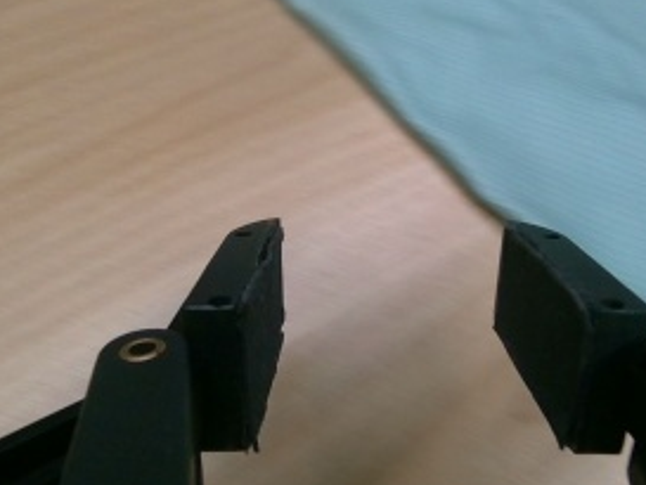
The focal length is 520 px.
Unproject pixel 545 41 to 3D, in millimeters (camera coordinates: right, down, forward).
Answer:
(78, -71, 176)

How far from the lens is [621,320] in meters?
0.067

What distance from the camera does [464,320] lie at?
125mm

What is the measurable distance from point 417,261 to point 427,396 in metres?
0.034

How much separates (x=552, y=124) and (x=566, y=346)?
0.343 ft

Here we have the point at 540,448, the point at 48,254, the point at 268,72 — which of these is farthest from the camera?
the point at 268,72

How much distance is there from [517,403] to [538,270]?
0.047 metres

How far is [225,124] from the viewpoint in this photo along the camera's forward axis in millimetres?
154

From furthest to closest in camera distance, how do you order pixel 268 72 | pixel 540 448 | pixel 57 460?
1. pixel 268 72
2. pixel 540 448
3. pixel 57 460

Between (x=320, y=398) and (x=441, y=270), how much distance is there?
4.5 cm

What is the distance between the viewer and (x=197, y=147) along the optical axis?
0.491ft

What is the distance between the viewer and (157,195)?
0.141 meters

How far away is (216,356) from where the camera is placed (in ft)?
0.233

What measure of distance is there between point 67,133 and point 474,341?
12.7 cm

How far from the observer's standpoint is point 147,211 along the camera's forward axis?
13.8cm

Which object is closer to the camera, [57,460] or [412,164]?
[57,460]

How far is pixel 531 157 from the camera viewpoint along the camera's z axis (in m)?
0.149

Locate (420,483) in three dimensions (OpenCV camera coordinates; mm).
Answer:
(20, 50, 107)

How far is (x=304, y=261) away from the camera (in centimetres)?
13.2

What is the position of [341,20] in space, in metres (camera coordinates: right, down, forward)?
(0.007, -0.079, 0.180)

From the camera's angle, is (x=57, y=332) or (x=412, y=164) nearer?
(x=57, y=332)

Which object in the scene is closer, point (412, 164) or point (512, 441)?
point (512, 441)

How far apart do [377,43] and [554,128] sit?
6.5 centimetres
